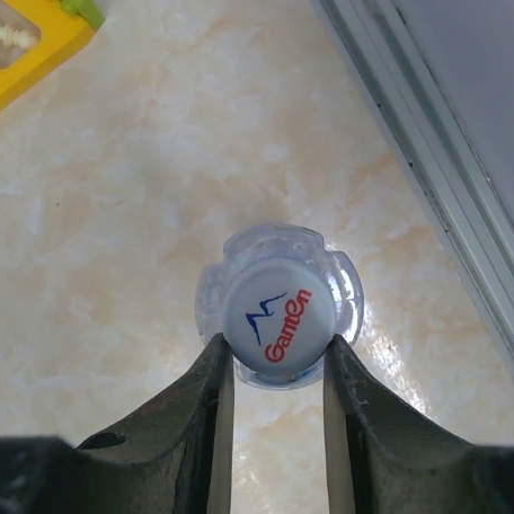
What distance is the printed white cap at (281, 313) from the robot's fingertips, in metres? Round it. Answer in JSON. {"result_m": 0.02}
